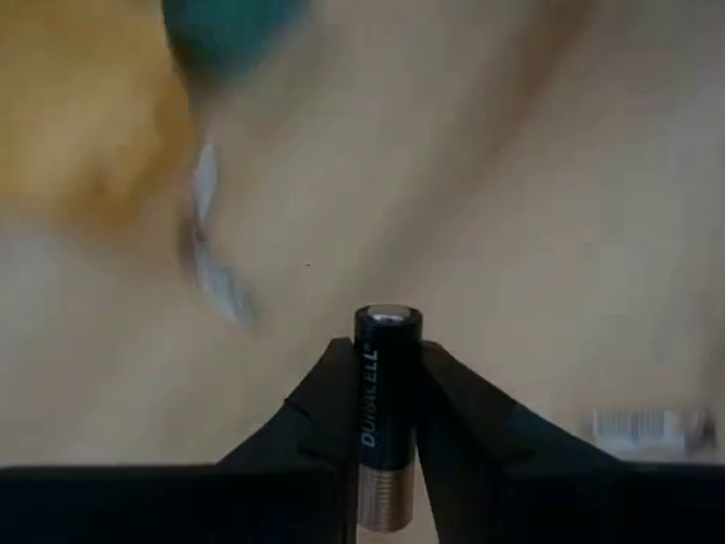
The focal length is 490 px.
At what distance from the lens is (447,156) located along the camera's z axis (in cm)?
23.2

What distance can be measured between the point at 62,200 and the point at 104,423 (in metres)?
0.097

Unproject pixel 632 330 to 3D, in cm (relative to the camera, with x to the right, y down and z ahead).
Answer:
(10.9, 2.4, 20.2)

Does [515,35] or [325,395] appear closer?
[325,395]

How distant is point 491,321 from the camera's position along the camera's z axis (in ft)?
0.681

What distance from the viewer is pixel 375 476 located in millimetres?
92

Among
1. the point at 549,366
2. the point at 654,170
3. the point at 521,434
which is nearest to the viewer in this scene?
the point at 521,434

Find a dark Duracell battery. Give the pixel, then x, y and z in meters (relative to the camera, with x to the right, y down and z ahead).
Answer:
(388,327), at (0.005, 0.010, 0.091)

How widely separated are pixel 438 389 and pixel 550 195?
0.167 meters

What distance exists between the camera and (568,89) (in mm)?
238

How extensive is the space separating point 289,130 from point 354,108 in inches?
1.35

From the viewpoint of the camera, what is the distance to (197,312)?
8.60 inches

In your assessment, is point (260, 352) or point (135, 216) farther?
point (135, 216)

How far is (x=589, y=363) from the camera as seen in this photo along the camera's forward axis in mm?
200

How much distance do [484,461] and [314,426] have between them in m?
0.022

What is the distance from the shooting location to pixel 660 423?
19.1cm

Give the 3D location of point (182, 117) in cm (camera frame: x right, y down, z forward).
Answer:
(-8.3, -7.1, 21.9)

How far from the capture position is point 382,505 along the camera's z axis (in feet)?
0.304
